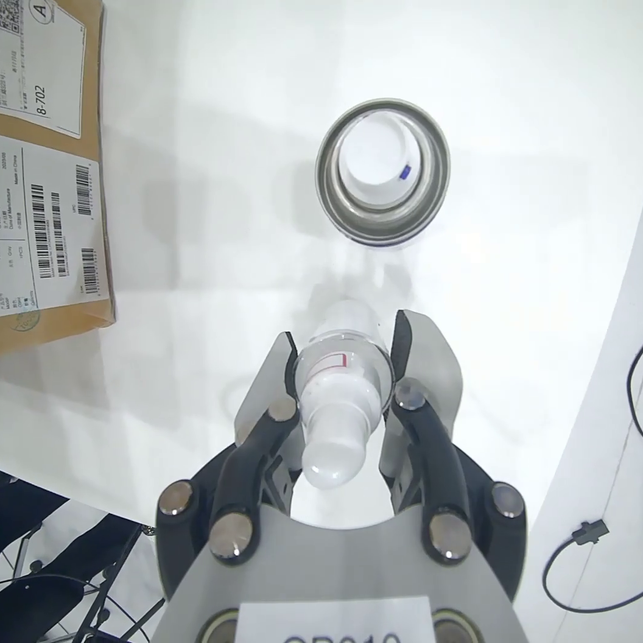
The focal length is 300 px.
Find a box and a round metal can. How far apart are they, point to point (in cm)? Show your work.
Box: pixel (42, 280), depth ≈ 17.5 cm
Round metal can: pixel (370, 226), depth ≈ 9.3 cm
Difference in the image plane ≈ 20.4 cm
Depth difference = 17.5 - 9.3 = 8.2 cm
Total distance = √(difference in the image plane² + depth difference²) = √(20.4² + 8.2²) = 22.0 cm
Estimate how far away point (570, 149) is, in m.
0.157
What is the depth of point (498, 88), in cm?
15.5
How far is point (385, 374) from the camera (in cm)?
9.8
